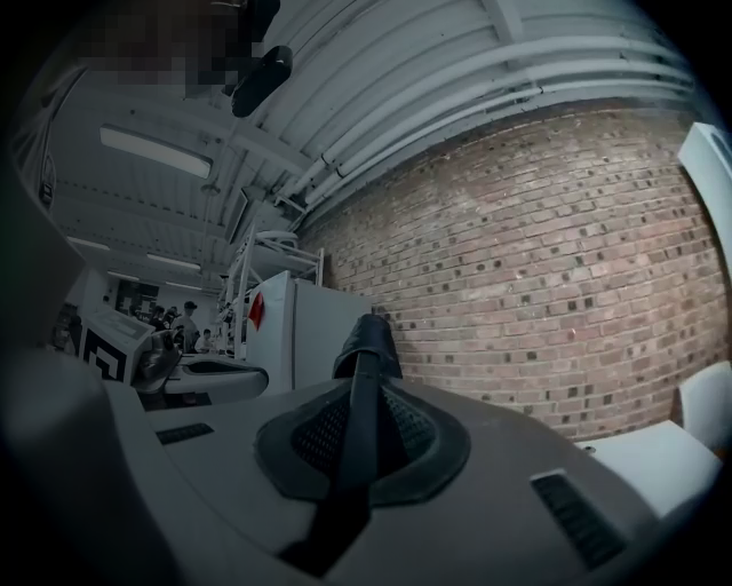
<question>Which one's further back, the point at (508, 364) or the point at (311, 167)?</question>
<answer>The point at (311, 167)</answer>
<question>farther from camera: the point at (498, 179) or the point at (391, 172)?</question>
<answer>The point at (391, 172)</answer>
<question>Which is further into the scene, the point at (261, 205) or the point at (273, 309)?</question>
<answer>The point at (261, 205)</answer>
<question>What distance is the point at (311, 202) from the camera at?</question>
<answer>Roughly 1535 mm</answer>
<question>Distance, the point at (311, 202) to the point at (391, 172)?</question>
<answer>Roughly 803 mm</answer>
